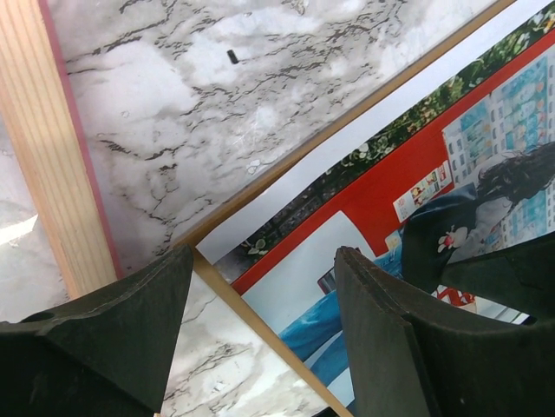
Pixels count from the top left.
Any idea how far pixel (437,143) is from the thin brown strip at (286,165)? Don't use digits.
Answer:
Nine centimetres.
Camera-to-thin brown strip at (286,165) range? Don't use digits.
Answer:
Sixteen centimetres.
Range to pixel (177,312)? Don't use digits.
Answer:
Thirteen centimetres.
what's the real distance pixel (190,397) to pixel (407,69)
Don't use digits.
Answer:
Twenty-two centimetres.
